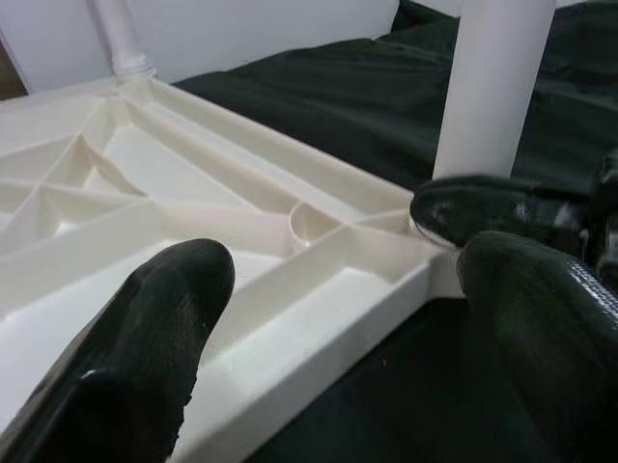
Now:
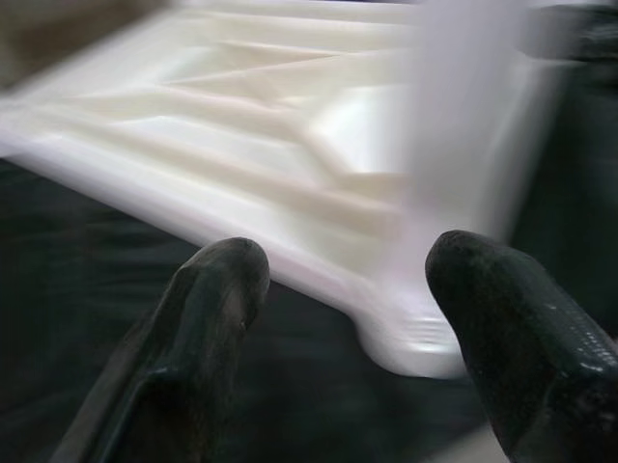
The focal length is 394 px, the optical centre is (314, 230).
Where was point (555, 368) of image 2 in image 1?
on the gripper
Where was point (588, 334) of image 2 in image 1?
on the gripper
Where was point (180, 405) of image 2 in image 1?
on the gripper
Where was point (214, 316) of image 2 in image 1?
on the gripper
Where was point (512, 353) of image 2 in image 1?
on the gripper
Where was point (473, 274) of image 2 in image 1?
on the gripper
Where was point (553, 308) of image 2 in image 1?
on the gripper
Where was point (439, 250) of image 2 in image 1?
on the gripper
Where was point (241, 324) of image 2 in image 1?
on the gripper
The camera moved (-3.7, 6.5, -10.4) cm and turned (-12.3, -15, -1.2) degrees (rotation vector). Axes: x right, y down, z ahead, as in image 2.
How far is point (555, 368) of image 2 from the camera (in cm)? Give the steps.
Same point in image 1: it moves with the camera, so can't triangulate
Estimated depth ≈ 5.7 cm
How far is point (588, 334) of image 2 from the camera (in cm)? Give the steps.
Same point in image 1: it moves with the camera, so can't triangulate
Estimated depth ≈ 5.8 cm
